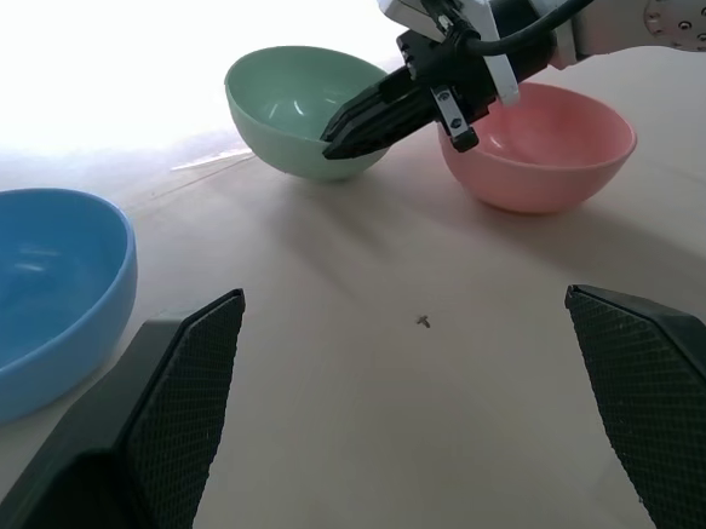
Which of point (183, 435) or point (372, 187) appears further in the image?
point (372, 187)

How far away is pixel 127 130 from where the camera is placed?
0.412 metres

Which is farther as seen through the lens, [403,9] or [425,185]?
[425,185]

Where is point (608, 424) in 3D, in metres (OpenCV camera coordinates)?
(0.048, 0.030, 0.088)

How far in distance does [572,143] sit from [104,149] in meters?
0.366

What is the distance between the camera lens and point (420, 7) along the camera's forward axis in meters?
0.219

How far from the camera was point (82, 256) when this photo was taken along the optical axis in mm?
262

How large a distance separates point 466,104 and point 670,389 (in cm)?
22.7

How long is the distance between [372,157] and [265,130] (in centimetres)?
7.3

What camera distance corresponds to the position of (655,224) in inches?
12.55

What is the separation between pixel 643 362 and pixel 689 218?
0.315 m

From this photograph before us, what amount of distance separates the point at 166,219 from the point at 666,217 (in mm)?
341

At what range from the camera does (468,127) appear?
25.5 cm

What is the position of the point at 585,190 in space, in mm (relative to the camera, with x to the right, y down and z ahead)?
(144, -46, 293)

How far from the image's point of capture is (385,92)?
28.6 cm

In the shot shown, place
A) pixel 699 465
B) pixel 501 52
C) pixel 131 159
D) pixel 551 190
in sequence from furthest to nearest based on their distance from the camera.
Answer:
1. pixel 131 159
2. pixel 551 190
3. pixel 501 52
4. pixel 699 465

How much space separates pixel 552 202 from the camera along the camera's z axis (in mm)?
298

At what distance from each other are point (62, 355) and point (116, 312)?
0.030 meters

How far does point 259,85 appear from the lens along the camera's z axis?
0.363 metres

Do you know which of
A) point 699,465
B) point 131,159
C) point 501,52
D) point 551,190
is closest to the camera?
point 699,465

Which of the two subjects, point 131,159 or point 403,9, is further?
point 131,159

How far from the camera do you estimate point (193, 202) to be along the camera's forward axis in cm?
33.4

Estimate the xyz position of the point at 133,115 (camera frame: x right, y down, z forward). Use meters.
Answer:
(-0.196, -0.133, 0.429)
